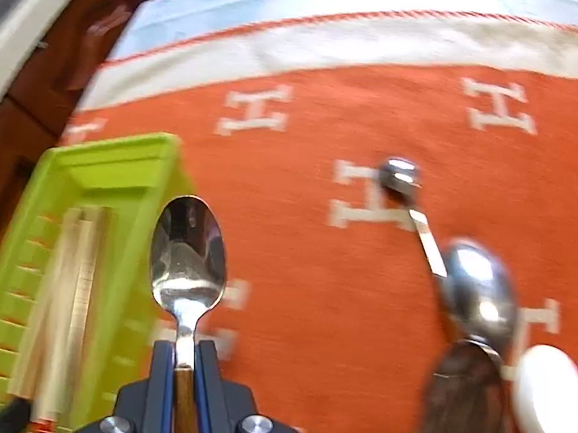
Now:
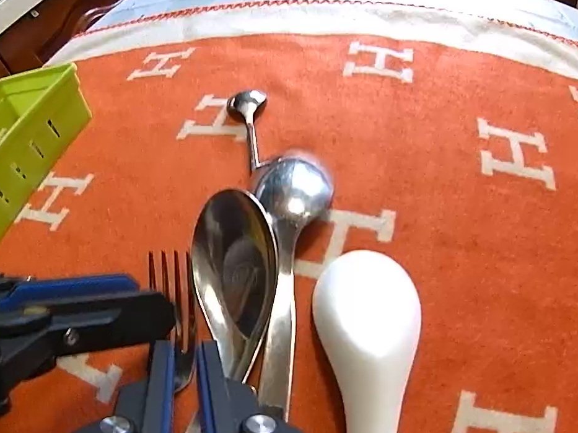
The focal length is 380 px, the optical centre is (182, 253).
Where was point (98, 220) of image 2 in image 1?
[278, 342]
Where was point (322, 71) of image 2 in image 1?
[451, 123]
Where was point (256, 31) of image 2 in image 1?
[351, 59]
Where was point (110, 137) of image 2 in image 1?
[241, 224]
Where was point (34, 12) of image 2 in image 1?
[43, 44]
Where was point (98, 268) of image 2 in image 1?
[301, 401]
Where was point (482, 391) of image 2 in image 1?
out of view
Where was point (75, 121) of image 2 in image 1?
hidden
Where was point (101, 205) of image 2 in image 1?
[272, 322]
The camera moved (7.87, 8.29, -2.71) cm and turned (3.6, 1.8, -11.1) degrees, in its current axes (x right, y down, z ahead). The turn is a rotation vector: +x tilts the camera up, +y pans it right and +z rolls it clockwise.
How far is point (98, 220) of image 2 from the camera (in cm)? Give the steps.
Same point in image 1: (278, 342)
Lens distortion: small
Corrected for the turn = (278, 342) rotated by (-3.6, -1.8, 11.1) degrees = (246, 383)
Parallax in y = 383 - 220 = 163 px
Pixels from centre = 383 - 253 = 130 px
Depth = (focal length · move down - pixels from centre · move ahead) / parallax = (380 · 8.29 - 130 · (-2.71)) / 163 = (3150.2 - (-352.3)) / 163 = 3502.5 / 163 = 21.5 cm
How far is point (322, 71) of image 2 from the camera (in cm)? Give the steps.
Same point in image 1: (451, 123)
Lens distortion: too large to triangulate
Depth ≈ 21.4 cm
